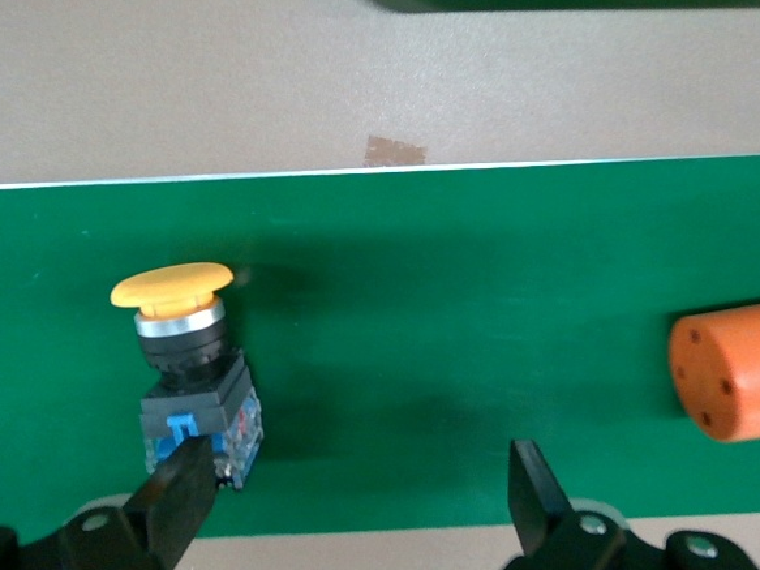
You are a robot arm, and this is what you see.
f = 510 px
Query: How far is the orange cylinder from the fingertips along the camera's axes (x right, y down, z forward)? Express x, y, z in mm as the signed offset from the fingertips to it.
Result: (122, -30, 0)
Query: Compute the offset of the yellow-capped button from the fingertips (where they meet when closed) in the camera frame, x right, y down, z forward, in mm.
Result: (-63, -52, -2)
